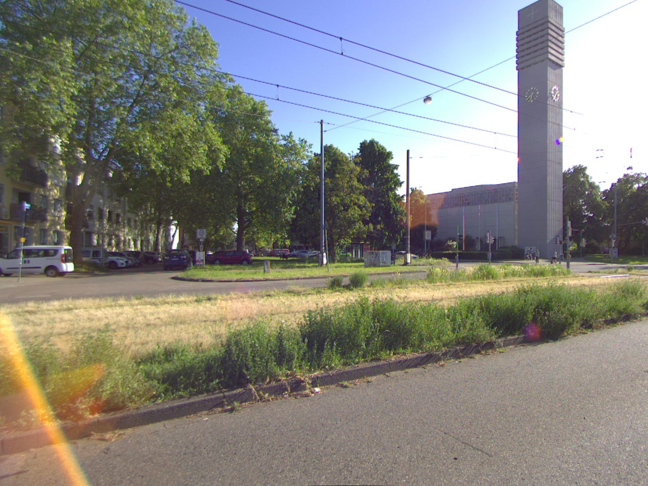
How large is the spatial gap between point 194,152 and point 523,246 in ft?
159

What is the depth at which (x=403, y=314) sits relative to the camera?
5.49 metres

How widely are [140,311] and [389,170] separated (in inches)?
1957

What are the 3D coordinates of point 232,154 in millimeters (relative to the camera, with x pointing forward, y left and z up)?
(38385, 8530, 7997)

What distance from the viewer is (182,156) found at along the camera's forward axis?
111ft

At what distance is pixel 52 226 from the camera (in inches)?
1539

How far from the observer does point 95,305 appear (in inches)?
382

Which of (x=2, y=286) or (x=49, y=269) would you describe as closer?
(x=2, y=286)

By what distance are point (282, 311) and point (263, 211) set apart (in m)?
42.3

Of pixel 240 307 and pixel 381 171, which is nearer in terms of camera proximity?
pixel 240 307

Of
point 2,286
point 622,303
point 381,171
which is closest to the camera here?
point 622,303

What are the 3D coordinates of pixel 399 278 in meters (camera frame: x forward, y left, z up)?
(15.58, -2.98, -1.33)

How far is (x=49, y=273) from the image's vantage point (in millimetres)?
24535

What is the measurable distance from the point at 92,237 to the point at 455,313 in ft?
171

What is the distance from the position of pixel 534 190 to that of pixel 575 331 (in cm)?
6326

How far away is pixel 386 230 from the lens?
53640mm

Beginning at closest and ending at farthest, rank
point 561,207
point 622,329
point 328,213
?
point 622,329 < point 328,213 < point 561,207

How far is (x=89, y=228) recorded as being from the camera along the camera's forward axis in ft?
158

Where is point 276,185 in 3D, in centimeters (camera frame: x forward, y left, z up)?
(4272, 493, 582)

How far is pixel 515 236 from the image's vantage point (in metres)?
64.6

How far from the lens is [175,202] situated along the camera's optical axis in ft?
169

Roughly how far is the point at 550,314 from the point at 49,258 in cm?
2717
